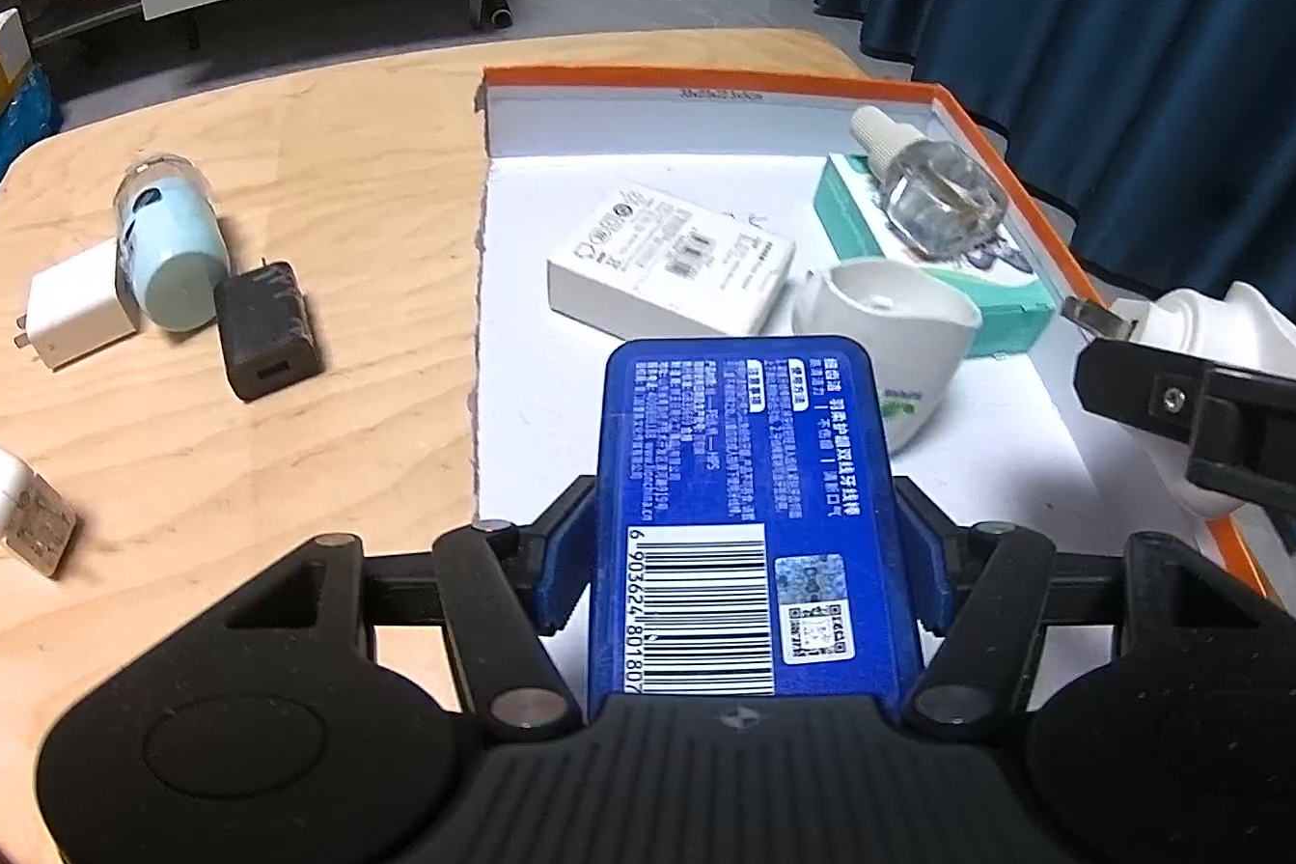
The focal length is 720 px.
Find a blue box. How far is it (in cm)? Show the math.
Location: (751, 564)
Opposite edges: (597, 524), (896, 524)
Apparent size = 896 − 597 = 299 px
Physical size ≈ 4.9 cm
Depth = focal length × physical size / apparent size = 720 × 4.9 / 299 = 11.8 cm
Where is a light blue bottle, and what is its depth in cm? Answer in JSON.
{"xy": [172, 255], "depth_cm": 19.7}
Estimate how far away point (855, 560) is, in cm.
10.9
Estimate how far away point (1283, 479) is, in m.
0.078
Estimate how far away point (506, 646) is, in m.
0.069
